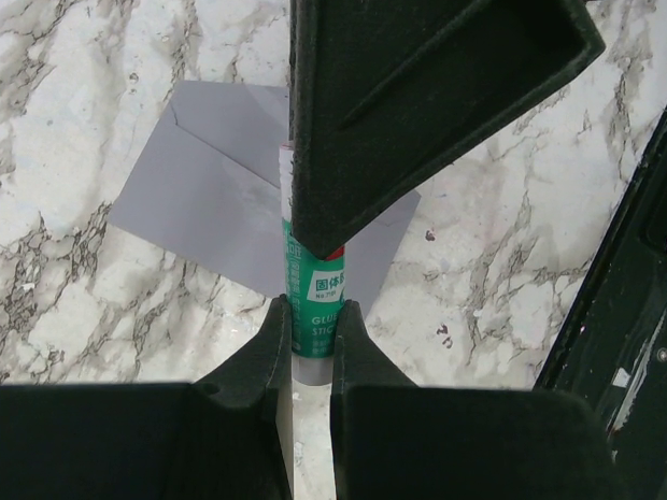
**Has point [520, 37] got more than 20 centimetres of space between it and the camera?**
No

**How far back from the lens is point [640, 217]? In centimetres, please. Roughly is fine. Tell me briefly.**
37 centimetres from the camera.

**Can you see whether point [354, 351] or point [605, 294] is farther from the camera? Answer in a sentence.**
That would be point [605, 294].

